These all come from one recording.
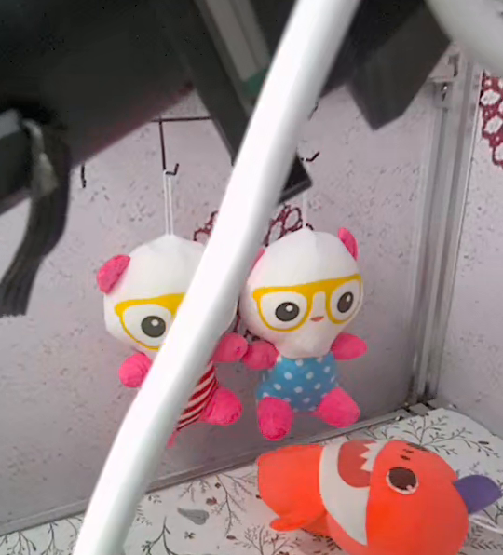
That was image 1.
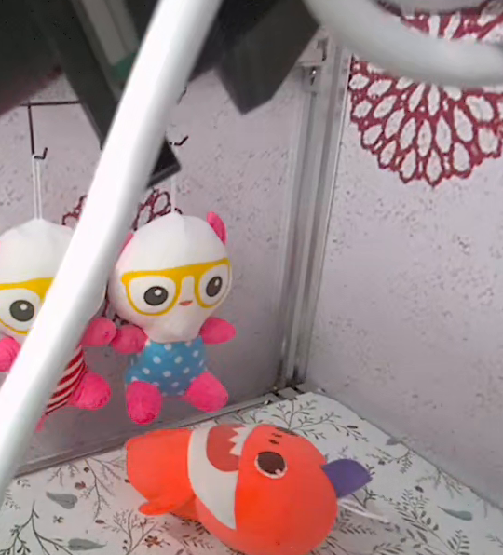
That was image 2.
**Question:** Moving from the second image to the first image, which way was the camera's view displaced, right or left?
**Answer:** left

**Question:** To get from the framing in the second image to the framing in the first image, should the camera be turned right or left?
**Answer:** left

